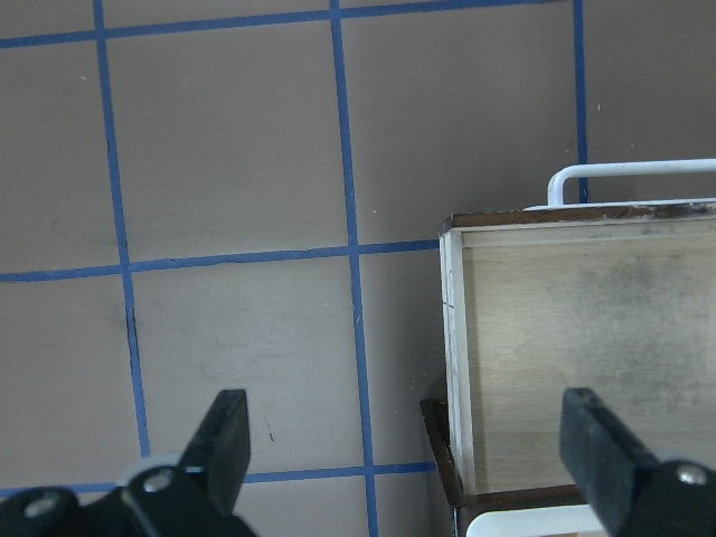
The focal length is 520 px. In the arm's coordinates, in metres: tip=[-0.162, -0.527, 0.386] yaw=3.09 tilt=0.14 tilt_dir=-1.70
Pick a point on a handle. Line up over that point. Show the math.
Handle: at (699, 165)
Going straight down, the gripper lands at: (383, 278)
Gap right in the picture ≈ 0.232 m
Gap up in the picture ≈ 0.095 m
Picture right, in the arm's axes = (cos(yaw), sin(yaw)) = (cos(3.09), sin(3.09)) = (-0.999, 0.052)
Picture up, in the arm's axes = (-sin(yaw), cos(yaw)) = (-0.052, -0.999)
Move = gap right × picture right + gap up × picture up = 0.232 × (-0.999, 0.052) + 0.095 × (-0.052, -0.999) = (-0.237, -0.083) m
Goal = tip + move = (-0.162, -0.527) + (-0.237, -0.083) = (-0.399, -0.610) m
Length of the move = √((-0.237)² + (-0.083)²) = 0.251 m
Lined up to begin with (within 0.02 m)? 0.251 ≥ 0.02, so no
